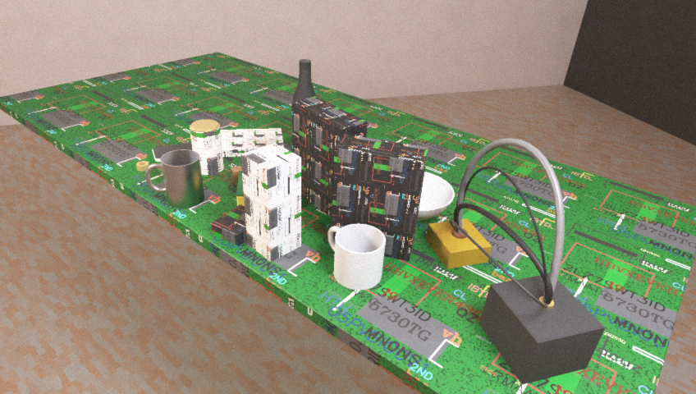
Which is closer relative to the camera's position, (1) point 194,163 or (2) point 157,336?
(1) point 194,163

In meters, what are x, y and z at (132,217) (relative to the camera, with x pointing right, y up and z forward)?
(-1.098, -0.103, 2.412)

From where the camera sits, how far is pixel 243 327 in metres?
1.82

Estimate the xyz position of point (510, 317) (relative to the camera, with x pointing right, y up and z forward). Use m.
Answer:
(0.230, -0.169, 0.666)

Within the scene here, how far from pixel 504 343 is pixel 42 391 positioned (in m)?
1.56

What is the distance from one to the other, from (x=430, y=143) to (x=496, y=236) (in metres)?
0.45

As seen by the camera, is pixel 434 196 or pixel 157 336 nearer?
pixel 434 196

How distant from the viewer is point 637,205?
1.10 metres

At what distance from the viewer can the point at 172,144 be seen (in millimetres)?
1244

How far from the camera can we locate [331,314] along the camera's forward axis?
0.76 m

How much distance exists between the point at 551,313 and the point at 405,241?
280 mm

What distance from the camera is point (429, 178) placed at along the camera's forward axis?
3.491 feet

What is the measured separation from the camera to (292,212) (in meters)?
0.84

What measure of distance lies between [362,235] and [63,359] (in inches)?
54.97

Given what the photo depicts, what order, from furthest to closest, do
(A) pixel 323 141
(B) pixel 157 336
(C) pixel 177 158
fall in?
(B) pixel 157 336, (C) pixel 177 158, (A) pixel 323 141

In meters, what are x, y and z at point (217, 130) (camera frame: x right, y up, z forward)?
(-0.294, 0.148, 1.062)

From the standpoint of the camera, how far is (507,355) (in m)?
0.69

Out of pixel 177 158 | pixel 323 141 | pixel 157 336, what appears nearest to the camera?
pixel 323 141

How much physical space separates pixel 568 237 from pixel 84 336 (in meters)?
1.68

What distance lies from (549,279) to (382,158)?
0.31 m

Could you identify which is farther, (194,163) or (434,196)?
(434,196)

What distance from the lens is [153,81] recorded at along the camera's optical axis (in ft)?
5.45

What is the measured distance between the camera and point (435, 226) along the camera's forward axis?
91.2cm
